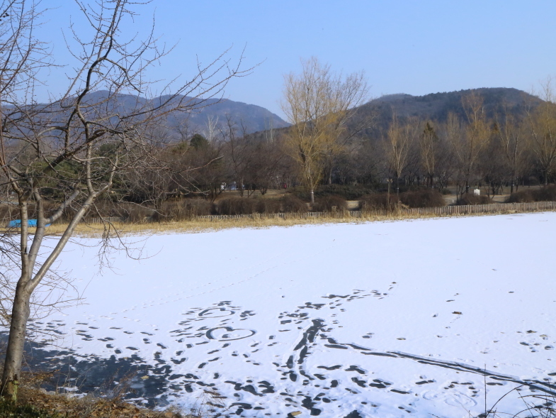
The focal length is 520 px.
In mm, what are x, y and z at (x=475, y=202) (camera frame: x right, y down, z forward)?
(11438, -370, 30583)

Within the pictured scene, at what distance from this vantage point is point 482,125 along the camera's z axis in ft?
138

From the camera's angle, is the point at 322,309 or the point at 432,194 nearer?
the point at 322,309

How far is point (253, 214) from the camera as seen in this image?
24535 millimetres

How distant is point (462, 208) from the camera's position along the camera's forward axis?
27.3 m

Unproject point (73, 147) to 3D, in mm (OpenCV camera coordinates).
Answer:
(-1695, -511, 4241)

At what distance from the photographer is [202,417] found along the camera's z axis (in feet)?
15.4

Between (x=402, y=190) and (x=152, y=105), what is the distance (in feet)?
134

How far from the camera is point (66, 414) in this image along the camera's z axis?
3708 millimetres

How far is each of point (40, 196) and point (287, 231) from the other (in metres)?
16.5

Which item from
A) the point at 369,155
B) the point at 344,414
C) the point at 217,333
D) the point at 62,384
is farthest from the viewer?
the point at 369,155

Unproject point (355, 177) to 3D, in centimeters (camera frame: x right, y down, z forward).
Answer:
(721, -289, 4852)

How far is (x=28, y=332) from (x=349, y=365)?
446 centimetres

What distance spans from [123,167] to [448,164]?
43.2m

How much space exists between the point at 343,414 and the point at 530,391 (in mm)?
1833

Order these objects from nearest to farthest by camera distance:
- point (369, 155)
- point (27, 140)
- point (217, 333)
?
point (27, 140) → point (217, 333) → point (369, 155)

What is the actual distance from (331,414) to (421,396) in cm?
95

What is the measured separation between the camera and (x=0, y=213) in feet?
16.9

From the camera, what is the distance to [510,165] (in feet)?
137

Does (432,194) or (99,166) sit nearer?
(99,166)

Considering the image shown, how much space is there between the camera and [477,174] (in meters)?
43.0

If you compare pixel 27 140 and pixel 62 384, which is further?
pixel 62 384

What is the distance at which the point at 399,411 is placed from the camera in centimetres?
474
